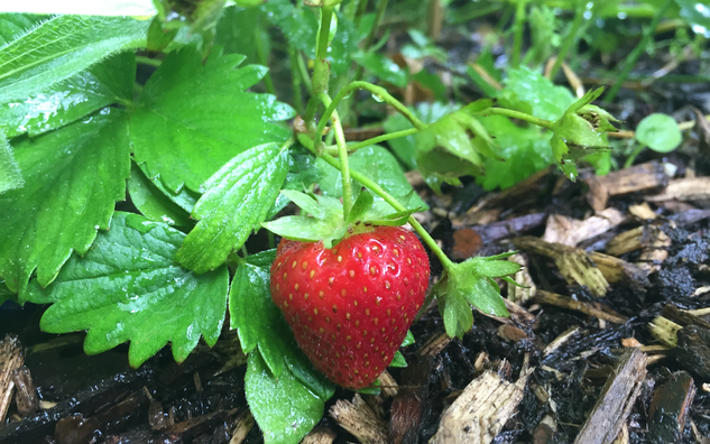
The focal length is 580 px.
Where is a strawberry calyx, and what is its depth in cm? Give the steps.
Location: (333, 218)
Edges: (261, 223), (418, 210)
Span in pixels = sqrt((418 - 261)**2 + (223 - 210)**2) = 158 px
Physical span ~ 3.2 cm
Distance from the camera = focal length * physical span / span in pixels = 580 * 3.2 / 158 = 11.7 cm
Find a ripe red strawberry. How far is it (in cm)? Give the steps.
Location: (351, 299)
Edges: (305, 353), (409, 232)
Span in pixels = sqrt((409 - 305)**2 + (353 - 232)**2) = 160 px
Physical span ~ 3.2 cm
Distance from the camera = focal length * physical span / span in pixels = 580 * 3.2 / 160 = 11.6 cm
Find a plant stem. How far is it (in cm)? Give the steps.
Location: (398, 207)
Edges: (324, 154), (453, 264)
Span in pixels = sqrt((453 - 324)**2 + (264 - 154)**2) = 170 px
Physical span ~ 3.6 cm
Distance from the camera = focal length * physical span / span in pixels = 580 * 3.6 / 170 = 12.3 cm
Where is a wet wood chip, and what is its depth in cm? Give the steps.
Location: (568, 262)
Edges: (517, 238), (608, 287)
Span in pixels = sqrt((608 - 517)**2 + (287 - 238)**2) = 103 px
Physical span ~ 2.8 cm
Distance from the camera = focal length * physical span / span in pixels = 580 * 2.8 / 103 = 15.8 cm
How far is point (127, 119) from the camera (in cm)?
14.4
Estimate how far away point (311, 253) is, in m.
0.114
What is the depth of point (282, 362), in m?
0.126
